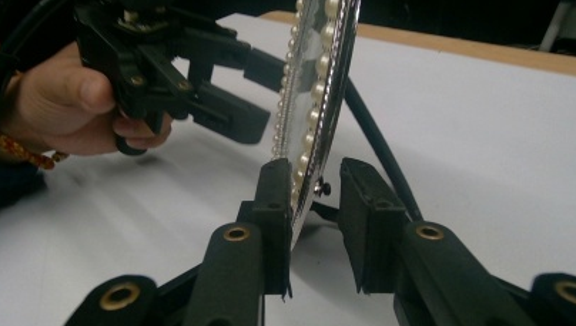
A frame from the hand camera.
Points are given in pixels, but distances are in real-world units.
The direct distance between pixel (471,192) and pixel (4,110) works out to 13 in.
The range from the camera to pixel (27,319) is 7 in.
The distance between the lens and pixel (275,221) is 3 in.
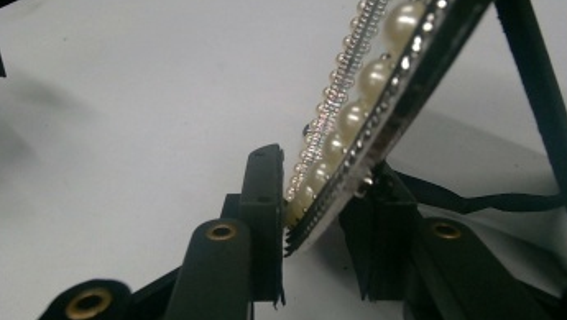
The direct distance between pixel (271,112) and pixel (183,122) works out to 2 in.
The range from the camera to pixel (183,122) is 8 in.
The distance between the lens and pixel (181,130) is 8 in.
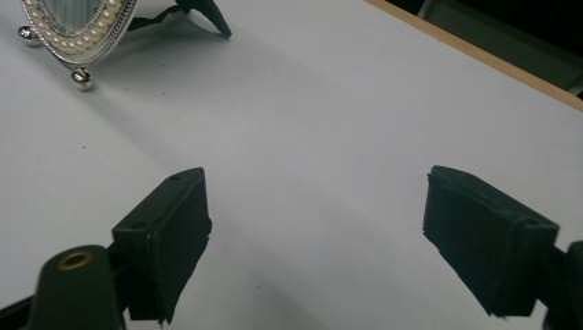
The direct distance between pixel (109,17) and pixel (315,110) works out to 5 in.
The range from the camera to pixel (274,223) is 6 in.
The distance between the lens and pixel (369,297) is 6 in.
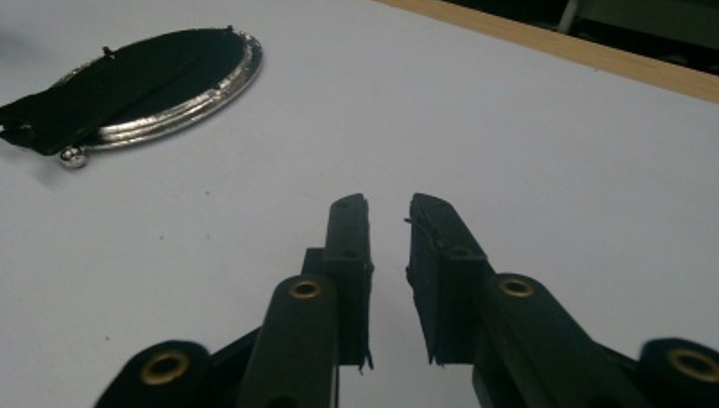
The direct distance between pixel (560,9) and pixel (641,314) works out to 60 in.
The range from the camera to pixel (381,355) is 6 in.
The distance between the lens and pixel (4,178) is 9 in.
